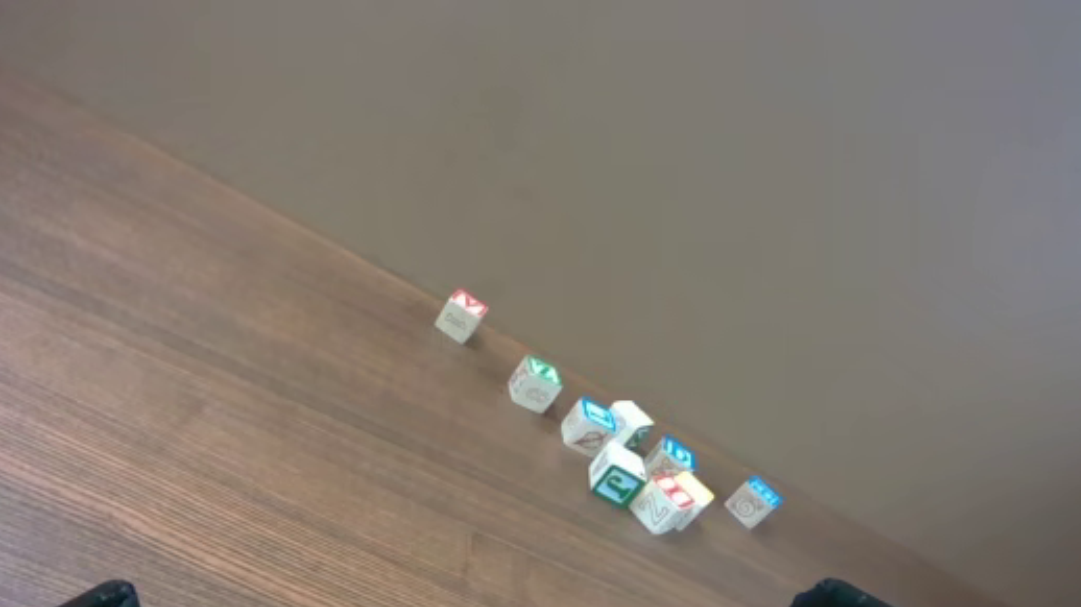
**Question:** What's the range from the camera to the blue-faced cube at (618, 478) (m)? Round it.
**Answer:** 0.49 metres.

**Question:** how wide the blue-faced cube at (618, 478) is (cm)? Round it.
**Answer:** 4 centimetres.

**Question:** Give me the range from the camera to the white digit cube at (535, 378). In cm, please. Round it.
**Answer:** 54 centimetres.

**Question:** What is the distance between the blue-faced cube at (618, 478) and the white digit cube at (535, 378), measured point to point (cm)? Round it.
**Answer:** 10 centimetres.

